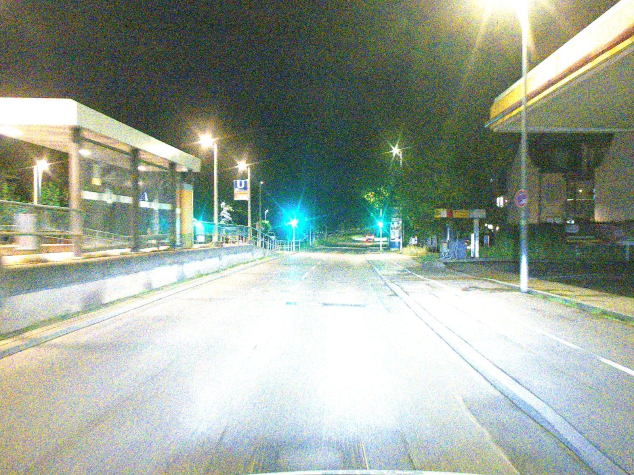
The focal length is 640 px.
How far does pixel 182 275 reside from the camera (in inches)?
761

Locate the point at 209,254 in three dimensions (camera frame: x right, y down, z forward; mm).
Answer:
(-3801, 580, 22671)

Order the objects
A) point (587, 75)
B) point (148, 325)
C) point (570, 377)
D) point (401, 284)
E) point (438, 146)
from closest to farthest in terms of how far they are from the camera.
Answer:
point (570, 377) < point (148, 325) < point (587, 75) < point (401, 284) < point (438, 146)

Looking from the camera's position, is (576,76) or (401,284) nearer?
(576,76)

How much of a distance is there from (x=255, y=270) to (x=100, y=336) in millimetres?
17714

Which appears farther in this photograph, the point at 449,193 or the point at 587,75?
the point at 449,193

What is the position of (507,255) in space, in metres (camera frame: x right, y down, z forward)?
(10.71, 0.96, 35.61)

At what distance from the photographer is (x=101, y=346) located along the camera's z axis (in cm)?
889

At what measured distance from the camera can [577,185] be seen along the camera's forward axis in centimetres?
5456

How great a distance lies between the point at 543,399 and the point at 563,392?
328mm

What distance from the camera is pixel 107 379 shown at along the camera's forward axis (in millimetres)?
6718

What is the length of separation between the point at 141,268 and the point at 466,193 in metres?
22.2

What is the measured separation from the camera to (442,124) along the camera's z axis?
3542cm

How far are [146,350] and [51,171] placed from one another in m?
45.0

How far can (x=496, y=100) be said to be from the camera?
22.0m

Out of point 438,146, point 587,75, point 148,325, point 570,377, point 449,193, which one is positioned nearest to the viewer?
point 570,377

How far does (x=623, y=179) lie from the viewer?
1513 inches

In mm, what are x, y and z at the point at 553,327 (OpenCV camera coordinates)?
(3727, 1352, 9966)

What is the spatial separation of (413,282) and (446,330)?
967cm

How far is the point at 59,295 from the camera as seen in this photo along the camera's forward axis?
1080 centimetres

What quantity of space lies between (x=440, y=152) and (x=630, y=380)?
93.0ft

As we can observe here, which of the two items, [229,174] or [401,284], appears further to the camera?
[229,174]

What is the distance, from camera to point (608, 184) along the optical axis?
40.6m
